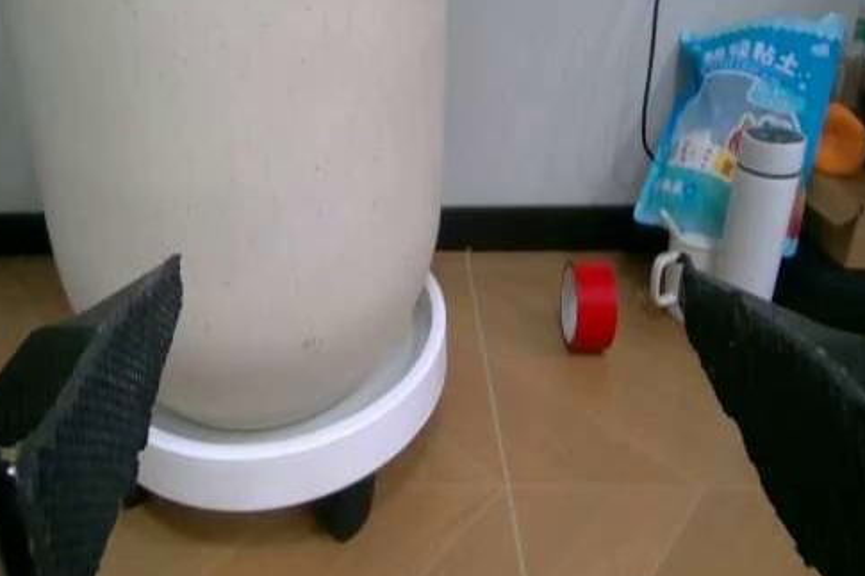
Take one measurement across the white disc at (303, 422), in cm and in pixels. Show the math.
Physical size ≈ 29.0 cm
Opposite edges: (157, 494), (444, 353)
Size in pixels = √((444 − 157)² + (494 − 353)²) = 320 px
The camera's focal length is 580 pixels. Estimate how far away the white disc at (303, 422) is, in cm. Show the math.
Depth = focal length × physical size / size in pixels = 580 × 29.0 / 320 = 52.6 cm
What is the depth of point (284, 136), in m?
0.406
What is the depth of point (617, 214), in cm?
95.9
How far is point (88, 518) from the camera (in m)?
0.085
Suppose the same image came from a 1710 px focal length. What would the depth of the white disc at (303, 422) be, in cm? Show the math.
Depth = focal length × physical size / size in pixels = 1710 × 29.0 / 320 = 155.0 cm
